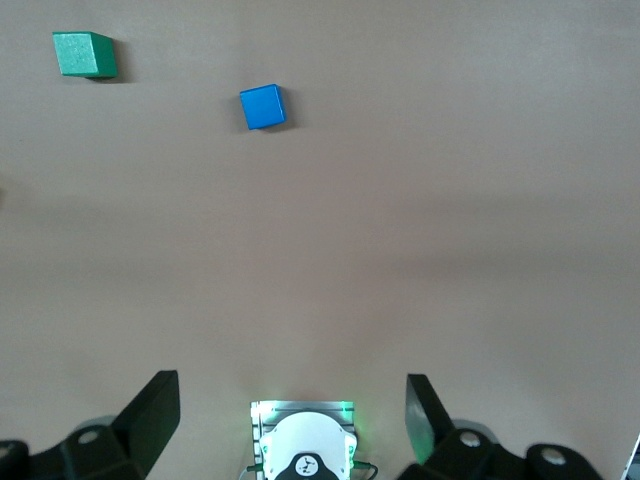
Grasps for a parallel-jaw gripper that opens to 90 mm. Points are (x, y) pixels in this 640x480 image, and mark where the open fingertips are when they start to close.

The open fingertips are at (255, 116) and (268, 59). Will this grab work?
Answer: No

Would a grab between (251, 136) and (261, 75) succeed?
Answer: Yes

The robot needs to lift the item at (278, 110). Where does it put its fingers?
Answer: [[240, 113], [291, 101]]

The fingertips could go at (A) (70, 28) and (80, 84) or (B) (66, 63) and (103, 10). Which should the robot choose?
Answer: A

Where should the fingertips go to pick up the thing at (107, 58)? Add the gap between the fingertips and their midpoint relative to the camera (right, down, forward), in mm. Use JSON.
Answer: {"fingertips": [[81, 22], [97, 89]], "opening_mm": 82, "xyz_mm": [-312, -248, 515]}

